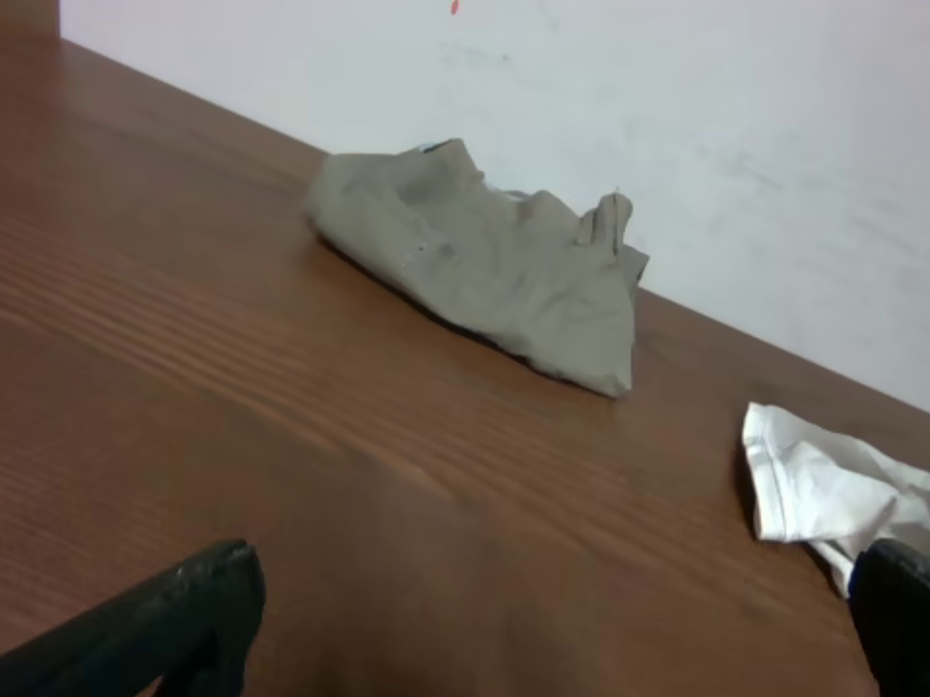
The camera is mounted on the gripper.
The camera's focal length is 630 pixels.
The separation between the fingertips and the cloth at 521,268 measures 0.38 m.
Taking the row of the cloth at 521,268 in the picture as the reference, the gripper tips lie below it.
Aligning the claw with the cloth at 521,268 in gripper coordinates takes 0.03 m to the left and 0.08 m down.
